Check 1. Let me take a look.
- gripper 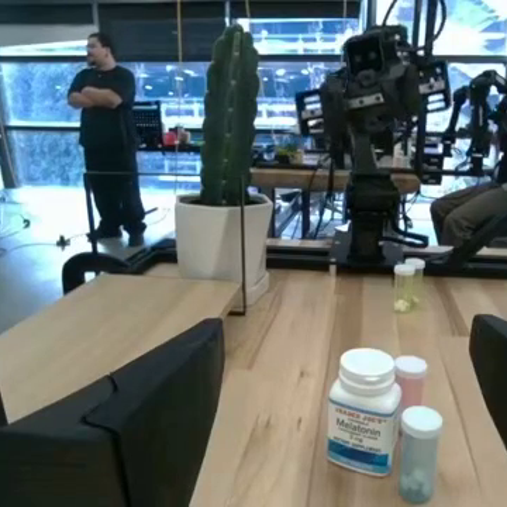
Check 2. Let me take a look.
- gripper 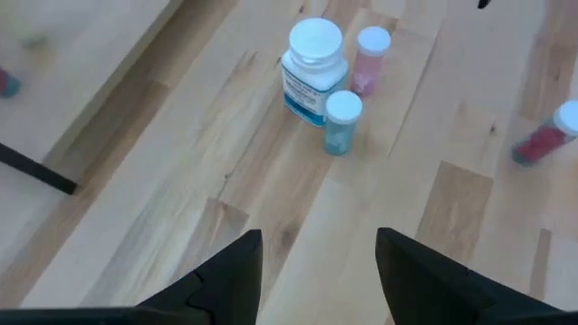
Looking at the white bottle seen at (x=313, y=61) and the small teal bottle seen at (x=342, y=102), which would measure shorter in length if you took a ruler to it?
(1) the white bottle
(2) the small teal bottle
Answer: (2)
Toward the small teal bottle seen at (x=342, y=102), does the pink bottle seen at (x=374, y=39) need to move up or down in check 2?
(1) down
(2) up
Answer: (1)
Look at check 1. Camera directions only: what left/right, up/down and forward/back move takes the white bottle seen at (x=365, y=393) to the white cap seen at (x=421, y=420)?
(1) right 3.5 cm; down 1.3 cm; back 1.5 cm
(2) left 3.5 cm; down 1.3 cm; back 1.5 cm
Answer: (1)
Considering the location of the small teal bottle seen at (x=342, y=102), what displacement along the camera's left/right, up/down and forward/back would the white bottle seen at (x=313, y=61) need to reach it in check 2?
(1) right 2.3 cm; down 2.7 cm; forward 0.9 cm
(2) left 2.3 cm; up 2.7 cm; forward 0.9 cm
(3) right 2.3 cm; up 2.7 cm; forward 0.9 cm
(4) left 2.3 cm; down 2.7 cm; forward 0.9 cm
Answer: (1)
